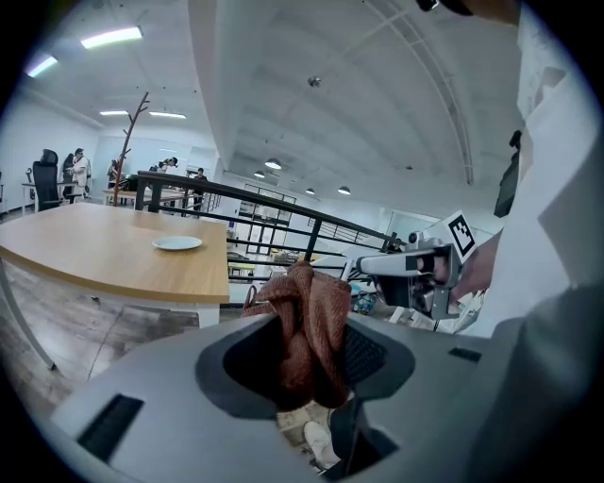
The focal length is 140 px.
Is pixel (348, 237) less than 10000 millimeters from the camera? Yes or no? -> yes
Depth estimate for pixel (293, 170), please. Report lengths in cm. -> 624.3 centimeters
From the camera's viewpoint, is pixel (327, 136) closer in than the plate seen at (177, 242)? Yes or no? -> no
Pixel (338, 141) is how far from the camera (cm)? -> 379.0 centimeters
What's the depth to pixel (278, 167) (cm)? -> 406.0 centimeters
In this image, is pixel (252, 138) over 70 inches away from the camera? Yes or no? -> yes
